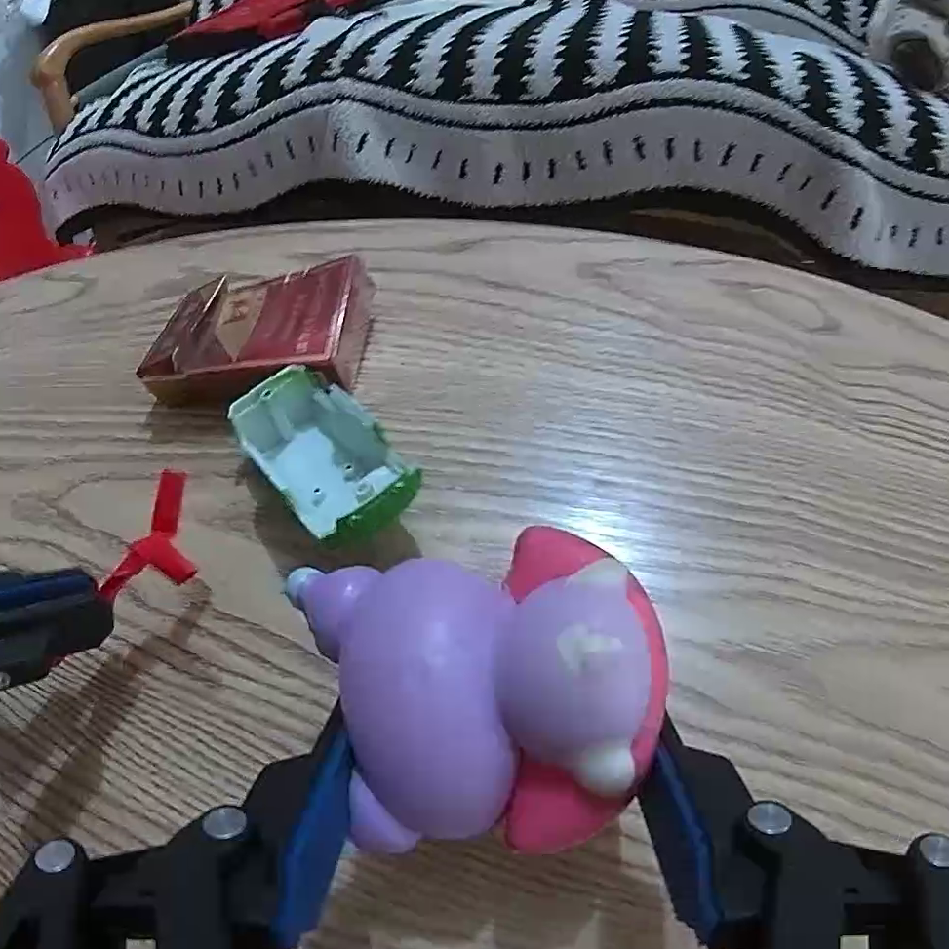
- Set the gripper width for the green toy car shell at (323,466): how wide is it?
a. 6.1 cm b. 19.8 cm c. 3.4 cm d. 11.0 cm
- c.
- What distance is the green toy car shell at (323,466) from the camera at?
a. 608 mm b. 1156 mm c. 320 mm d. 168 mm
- d.
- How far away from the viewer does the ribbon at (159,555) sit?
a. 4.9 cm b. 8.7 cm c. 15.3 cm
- c.
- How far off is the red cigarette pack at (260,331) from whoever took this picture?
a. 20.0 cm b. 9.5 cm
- a.
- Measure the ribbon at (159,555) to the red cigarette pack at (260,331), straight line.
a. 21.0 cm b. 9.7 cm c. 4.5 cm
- b.
